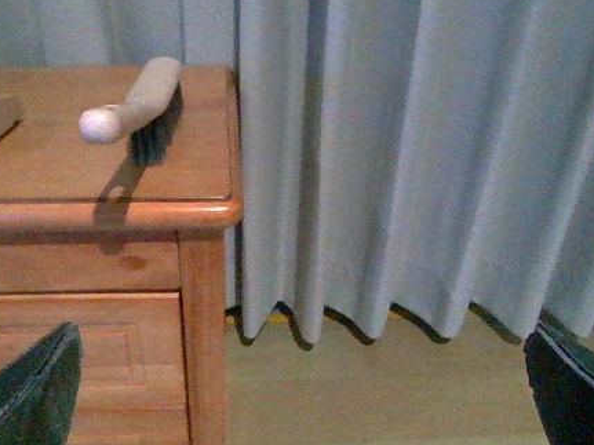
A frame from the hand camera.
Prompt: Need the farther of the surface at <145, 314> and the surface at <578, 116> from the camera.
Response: That would be the surface at <578, 116>.

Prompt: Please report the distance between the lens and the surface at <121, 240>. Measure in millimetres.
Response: The depth is 450 millimeters.

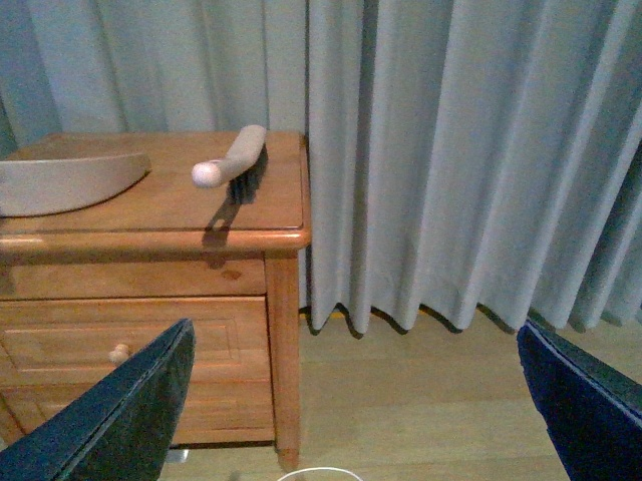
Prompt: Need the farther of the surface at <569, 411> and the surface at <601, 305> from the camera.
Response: That would be the surface at <601, 305>.

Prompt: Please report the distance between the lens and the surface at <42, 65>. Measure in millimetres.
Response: The depth is 697 millimeters.

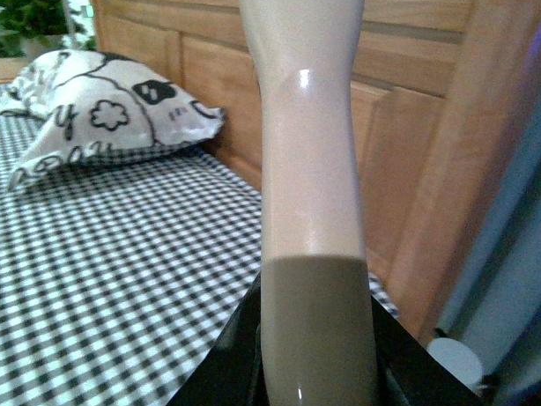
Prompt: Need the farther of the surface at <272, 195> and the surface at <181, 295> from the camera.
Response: That would be the surface at <181, 295>.

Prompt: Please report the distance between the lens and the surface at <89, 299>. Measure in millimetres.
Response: The depth is 443 millimeters.

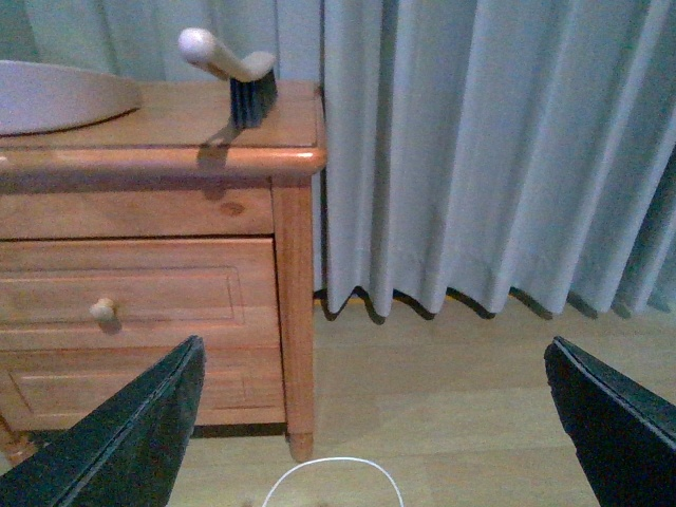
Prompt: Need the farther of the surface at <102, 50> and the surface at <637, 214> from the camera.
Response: That would be the surface at <637, 214>.

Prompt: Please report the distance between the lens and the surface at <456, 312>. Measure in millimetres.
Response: The depth is 1134 millimeters.

